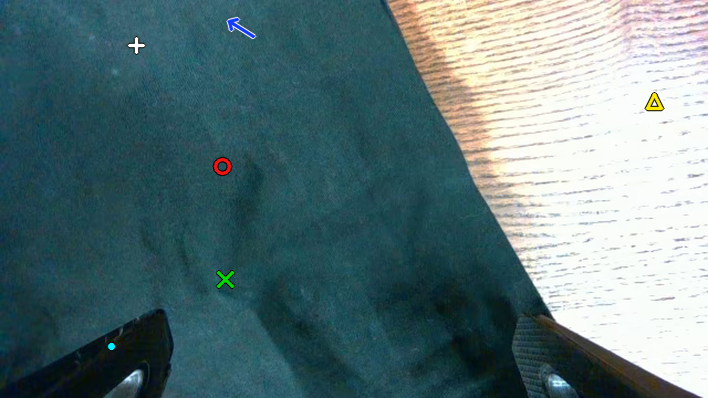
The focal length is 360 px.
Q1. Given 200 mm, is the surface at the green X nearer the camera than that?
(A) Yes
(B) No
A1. A

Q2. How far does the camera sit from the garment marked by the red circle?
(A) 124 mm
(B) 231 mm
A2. A

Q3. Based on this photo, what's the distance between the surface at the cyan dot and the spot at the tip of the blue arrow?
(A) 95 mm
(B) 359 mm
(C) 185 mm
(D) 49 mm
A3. A

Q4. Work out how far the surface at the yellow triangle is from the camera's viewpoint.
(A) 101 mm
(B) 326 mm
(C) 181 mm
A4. A

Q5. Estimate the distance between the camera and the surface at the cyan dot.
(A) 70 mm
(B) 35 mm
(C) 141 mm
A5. A

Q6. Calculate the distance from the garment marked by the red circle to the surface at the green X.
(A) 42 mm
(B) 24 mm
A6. A

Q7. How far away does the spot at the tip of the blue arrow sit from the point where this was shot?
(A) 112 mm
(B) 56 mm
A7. A

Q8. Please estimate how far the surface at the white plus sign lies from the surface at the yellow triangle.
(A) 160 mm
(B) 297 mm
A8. A

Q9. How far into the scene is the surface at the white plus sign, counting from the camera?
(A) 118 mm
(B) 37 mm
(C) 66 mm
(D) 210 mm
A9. A

